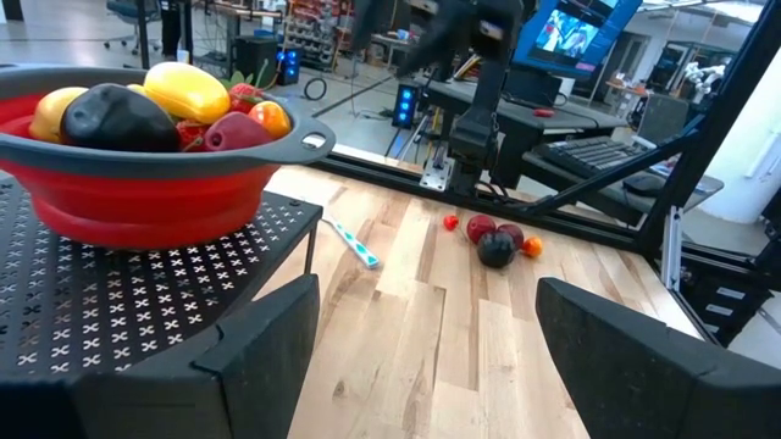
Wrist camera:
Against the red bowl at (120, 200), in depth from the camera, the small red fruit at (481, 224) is farther.
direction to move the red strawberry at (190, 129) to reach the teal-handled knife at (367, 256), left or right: right
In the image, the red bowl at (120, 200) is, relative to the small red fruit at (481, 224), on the left.
